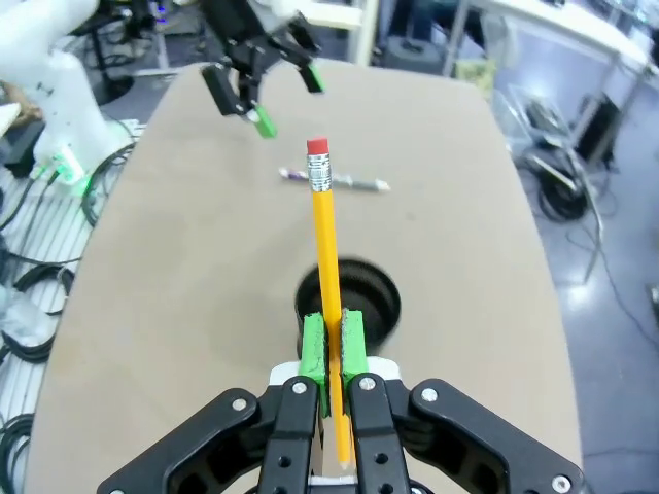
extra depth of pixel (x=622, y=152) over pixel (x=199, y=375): 1.7 m
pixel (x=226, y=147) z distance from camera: 0.5 m
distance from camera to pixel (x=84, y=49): 2.3 m
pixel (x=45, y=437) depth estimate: 0.3 m
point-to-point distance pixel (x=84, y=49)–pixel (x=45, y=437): 3.3 m
